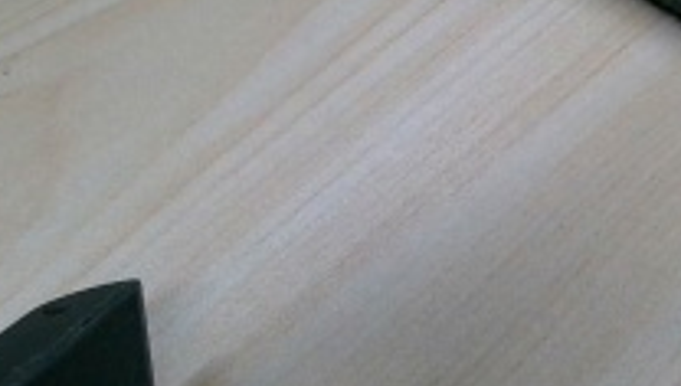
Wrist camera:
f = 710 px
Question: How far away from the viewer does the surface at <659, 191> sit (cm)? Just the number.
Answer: 10.9

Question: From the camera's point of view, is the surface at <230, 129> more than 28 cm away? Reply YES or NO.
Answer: NO

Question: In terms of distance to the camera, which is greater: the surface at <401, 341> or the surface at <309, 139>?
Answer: surface at <309, 139>

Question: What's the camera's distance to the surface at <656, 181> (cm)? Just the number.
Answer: 11.0

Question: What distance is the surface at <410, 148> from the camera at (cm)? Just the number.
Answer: 11.9

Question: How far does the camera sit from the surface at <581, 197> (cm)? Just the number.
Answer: 11.0

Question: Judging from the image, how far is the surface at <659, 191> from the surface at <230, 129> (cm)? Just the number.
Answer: 7.2

